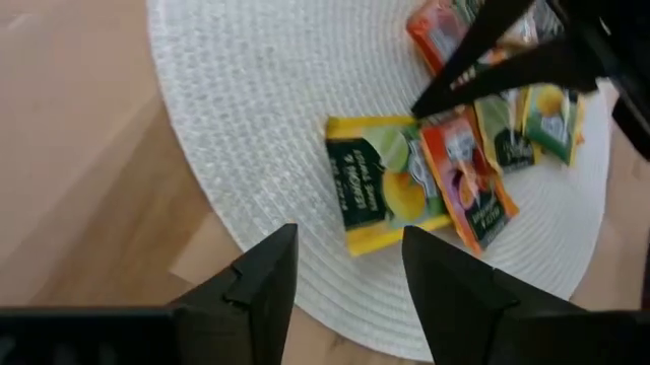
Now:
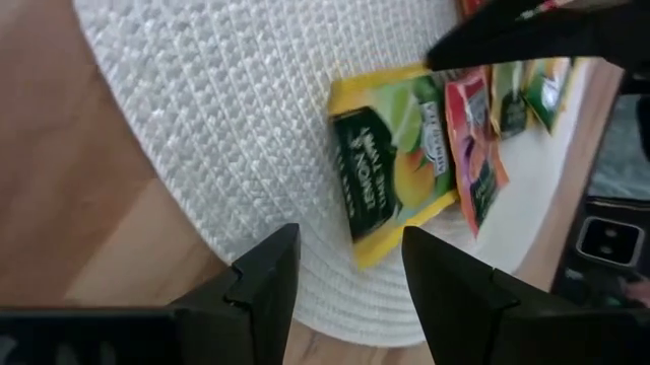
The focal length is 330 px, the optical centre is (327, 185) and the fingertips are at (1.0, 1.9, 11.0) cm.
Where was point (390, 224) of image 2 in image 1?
[384, 226]
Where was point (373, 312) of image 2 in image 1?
[389, 320]
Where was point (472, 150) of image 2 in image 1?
[461, 181]
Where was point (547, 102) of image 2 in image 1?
[555, 137]
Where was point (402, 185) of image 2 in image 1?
[392, 197]
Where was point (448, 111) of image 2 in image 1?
[426, 146]
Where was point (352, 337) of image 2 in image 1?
[372, 342]
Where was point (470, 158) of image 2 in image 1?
[460, 187]
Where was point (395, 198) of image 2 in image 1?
[386, 206]
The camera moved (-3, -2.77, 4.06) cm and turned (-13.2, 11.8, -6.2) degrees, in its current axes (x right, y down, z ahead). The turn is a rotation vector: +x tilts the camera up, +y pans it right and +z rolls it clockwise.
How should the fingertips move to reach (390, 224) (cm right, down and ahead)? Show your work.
Match in image 1: (384, 226)
Lens distortion: small
With the camera's turn undone = (384, 226) rotated by (13.2, -11.8, 6.2) degrees = (315, 152)
Shift in x = 315 - 390 = -75 px
Pixels from centre = 315 - 327 = -12 px
Depth = (focal length * move right - pixels from centre * move ahead) / shift = (330 * (-3) - (-12) * 4.06) / (-75) = (-990 - (-48.72)) / (-75) = -941.28 / (-75) = 12.6 cm
Right of the camera = (x - centre x) * depth / focal length = (390 - 327) * 12.6 / 330 = 2.4 cm
Down from the camera = (y - centre y) * depth / focal length = (224 - 185) * 12.6 / 330 = 1.5 cm
From the fingertips = (right, down, depth) - fingertips = (2.4, 1.5, 12.6) - (1.0, 1.9, 11.0) = (1.4, -0.4, 1.6) cm
If I closed now, would that point be between the fingertips? no
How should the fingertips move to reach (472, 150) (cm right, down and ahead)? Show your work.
Match in image 1: (461, 181)
Lens distortion: small
With the camera's turn undone = (461, 181) rotated by (13.2, -11.8, 6.2) degrees = (393, 116)
Shift in x = 393 - 472 = -79 px
Pixels from centre = 393 - 327 = 66 px
Depth = (focal length * move right - pixels from centre * move ahead) / shift = (330 * (-3) - 66 * 4.06) / (-79) = (-990 - 267.96) / (-79) = -1257.96 / (-79) = 15.9 cm
Right of the camera = (x - centre x) * depth / focal length = (472 - 327) * 15.9 / 330 = 7.0 cm
Down from the camera = (y - centre y) * depth / focal length = (150 - 185) * 15.9 / 330 = -1.7 cm
From the fingertips = (right, down, depth) - fingertips = (7.0, -1.7, 15.9) - (1.0, 1.9, 11.0) = (6.0, -3.6, 4.9) cm
If I closed now, would that point be between the fingertips? no
